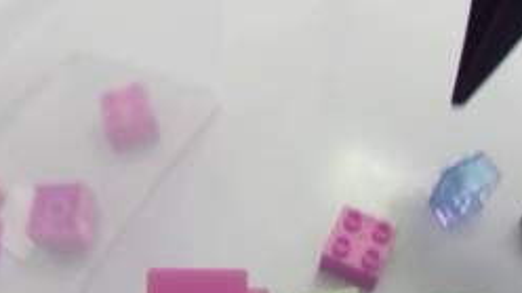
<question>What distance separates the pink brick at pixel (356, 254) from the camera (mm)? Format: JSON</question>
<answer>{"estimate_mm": 226}</answer>
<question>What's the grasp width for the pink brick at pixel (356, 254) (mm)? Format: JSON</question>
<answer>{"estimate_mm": 30}</answer>
